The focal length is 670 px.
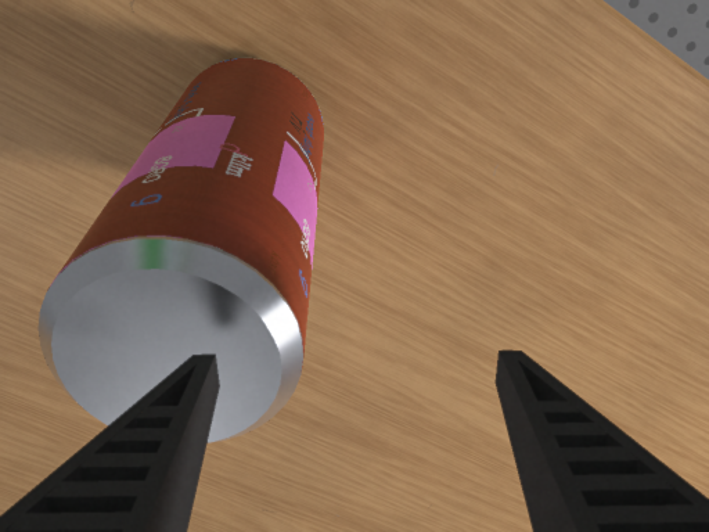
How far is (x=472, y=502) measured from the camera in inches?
14.05

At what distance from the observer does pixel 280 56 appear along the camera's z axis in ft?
0.761

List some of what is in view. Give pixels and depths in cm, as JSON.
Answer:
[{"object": "can", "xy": [200, 254], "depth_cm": 12.2}]

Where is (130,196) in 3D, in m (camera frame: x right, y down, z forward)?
(-0.047, -0.015, 0.141)

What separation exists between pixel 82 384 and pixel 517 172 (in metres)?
0.179

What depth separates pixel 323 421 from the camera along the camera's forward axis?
0.325m

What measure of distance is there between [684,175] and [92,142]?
0.226 meters

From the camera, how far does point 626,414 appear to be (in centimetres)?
32.4

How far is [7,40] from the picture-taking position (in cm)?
22.9

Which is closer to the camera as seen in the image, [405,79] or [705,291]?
[405,79]

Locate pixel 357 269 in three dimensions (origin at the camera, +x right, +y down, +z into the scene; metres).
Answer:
(0.001, 0.001, 0.279)

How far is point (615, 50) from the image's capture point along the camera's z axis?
232mm

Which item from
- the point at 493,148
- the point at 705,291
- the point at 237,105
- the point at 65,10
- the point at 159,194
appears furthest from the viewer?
the point at 705,291

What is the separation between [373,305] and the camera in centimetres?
28.8

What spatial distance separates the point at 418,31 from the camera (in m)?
0.228

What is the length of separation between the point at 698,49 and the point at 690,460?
39.80 inches

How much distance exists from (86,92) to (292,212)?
0.125m

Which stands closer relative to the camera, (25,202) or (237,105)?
(237,105)
